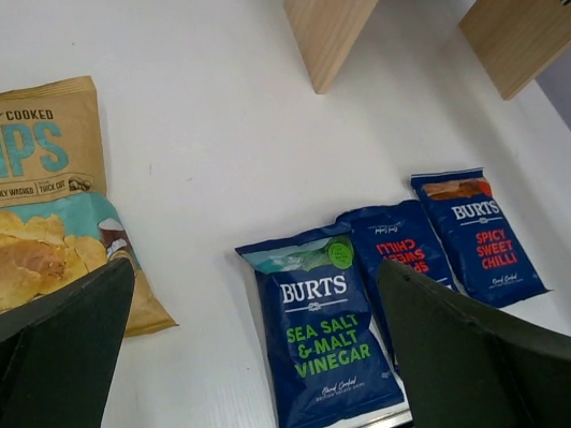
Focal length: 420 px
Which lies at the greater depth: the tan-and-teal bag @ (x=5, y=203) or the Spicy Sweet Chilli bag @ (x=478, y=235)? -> The Spicy Sweet Chilli bag.
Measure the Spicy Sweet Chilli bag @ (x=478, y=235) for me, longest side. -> ~19.2 cm.
